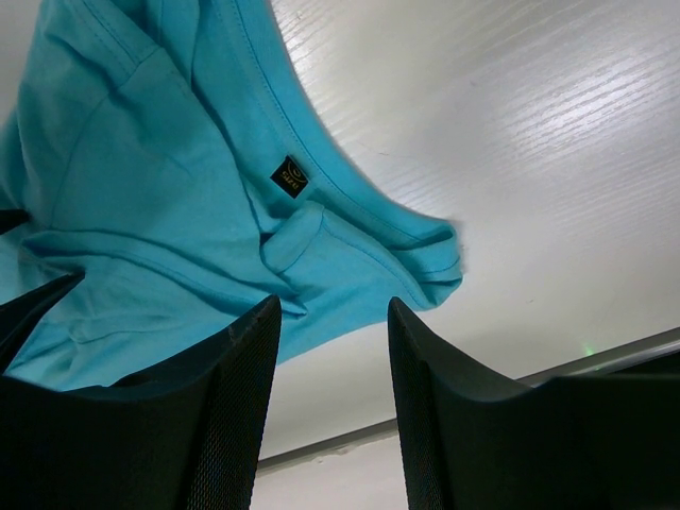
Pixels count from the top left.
the neck label observed depth	20 cm
